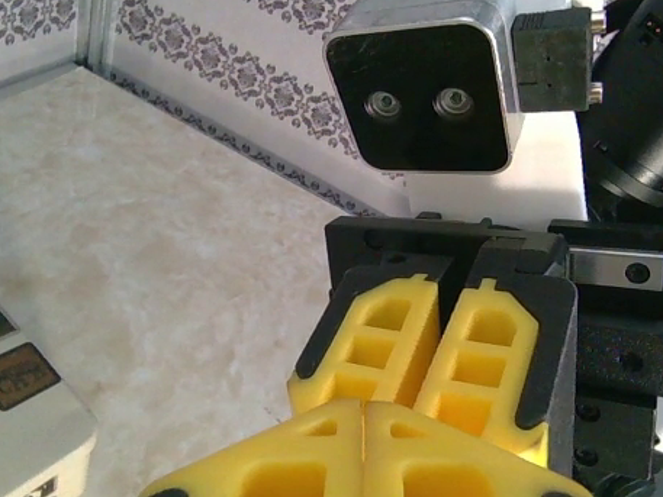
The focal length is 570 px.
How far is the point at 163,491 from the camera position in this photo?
0.066 meters

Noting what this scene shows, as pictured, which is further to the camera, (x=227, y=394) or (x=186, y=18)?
(x=186, y=18)

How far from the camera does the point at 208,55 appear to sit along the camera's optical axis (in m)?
0.799

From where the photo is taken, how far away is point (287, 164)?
0.844 meters

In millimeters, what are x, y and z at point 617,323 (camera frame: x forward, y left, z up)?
(150, -77, -20)

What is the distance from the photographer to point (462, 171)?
5.77 inches

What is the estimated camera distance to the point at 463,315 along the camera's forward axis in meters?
0.127

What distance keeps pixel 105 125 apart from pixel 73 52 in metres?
0.190

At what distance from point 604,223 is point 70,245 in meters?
0.541

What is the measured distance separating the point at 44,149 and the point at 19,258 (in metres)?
0.172

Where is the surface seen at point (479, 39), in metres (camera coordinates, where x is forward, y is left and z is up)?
(0.119, -0.032, 0.045)

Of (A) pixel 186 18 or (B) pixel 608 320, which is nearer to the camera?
(B) pixel 608 320

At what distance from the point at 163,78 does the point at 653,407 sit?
830 mm

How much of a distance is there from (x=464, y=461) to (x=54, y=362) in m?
0.486

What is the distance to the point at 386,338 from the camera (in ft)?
0.432

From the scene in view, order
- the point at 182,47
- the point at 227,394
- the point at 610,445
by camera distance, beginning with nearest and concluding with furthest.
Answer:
the point at 610,445 < the point at 227,394 < the point at 182,47

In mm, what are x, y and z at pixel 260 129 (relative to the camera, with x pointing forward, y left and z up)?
(831, 103, 173)

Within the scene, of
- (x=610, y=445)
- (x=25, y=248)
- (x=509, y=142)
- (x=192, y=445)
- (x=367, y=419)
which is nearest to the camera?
(x=367, y=419)

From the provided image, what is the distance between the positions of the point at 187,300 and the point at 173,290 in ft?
0.061

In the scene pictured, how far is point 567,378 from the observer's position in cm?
12.0

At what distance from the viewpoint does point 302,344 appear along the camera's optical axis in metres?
0.585

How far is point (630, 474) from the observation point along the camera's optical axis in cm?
15.5

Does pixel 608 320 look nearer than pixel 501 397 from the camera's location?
No
